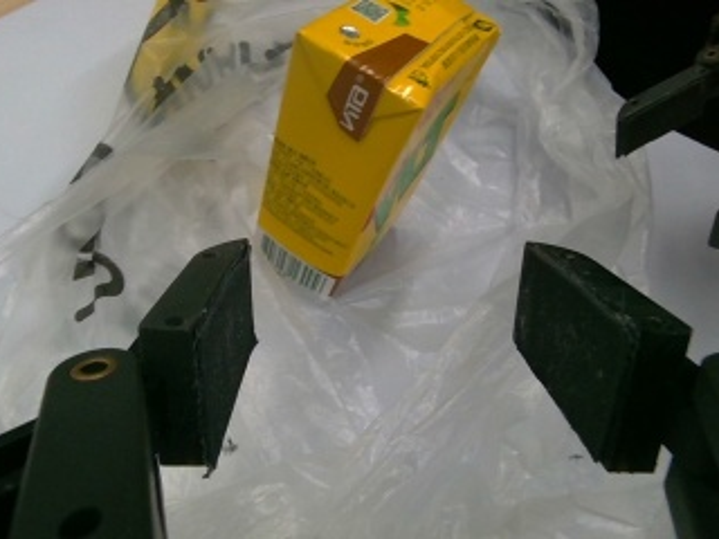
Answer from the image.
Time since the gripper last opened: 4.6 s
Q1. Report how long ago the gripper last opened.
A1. 4.6 seconds ago

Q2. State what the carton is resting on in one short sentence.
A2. The carton is on a translucent plastic bag.

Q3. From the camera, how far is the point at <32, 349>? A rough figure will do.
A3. Looks like 6 inches.

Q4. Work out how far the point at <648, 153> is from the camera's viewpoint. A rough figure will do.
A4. I'd say 13 inches.

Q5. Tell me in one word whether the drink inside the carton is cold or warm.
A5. Unknown

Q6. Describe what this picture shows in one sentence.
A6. A yellow drink carton rests on a crumpled, translucent plastic bag, with the black jaws of a gripper open in front of it.

